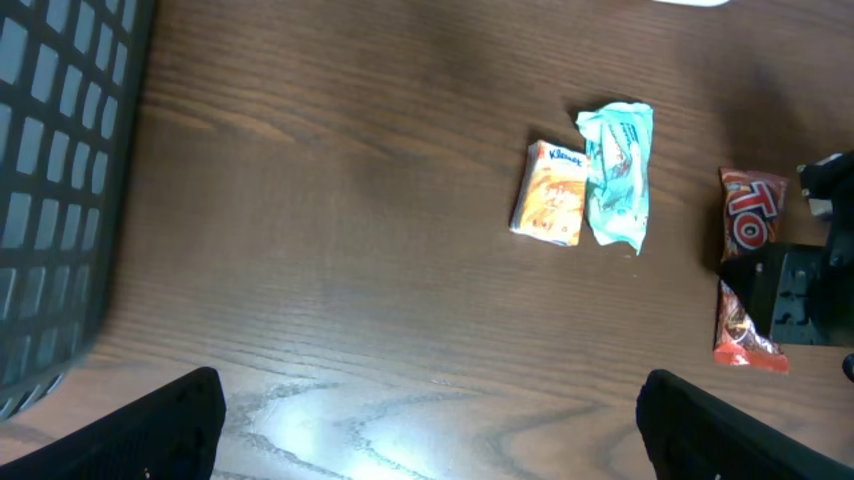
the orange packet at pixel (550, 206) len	7.3 centimetres.
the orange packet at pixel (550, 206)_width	4.9 centimetres.
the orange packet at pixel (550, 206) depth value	33.3 centimetres.
